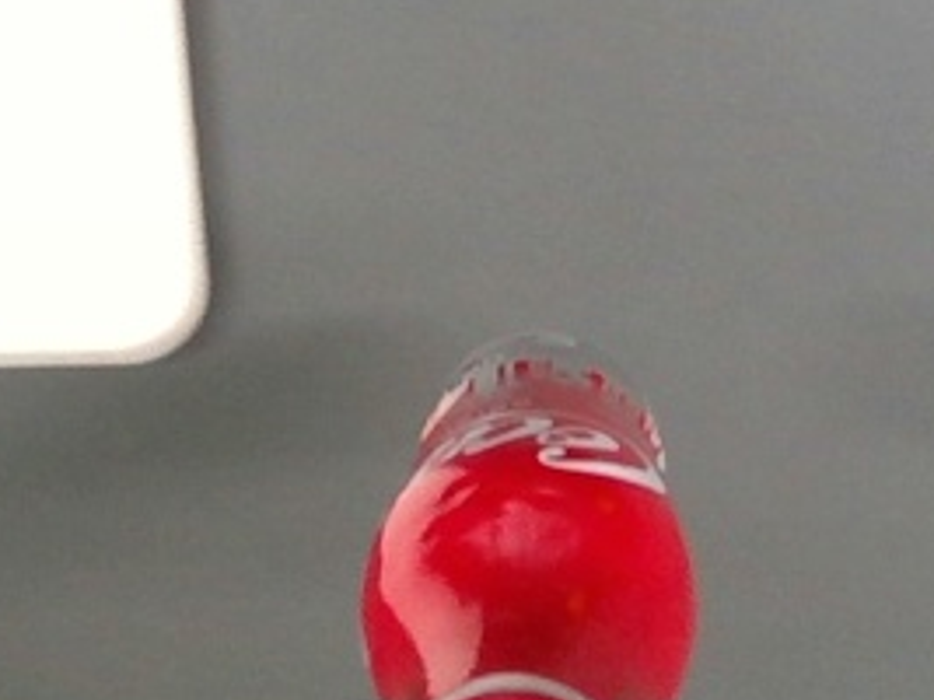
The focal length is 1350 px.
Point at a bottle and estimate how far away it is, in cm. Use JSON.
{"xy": [533, 607], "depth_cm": 16.8}
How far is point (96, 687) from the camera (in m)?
0.567
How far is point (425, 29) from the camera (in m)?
0.499
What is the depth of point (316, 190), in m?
0.513
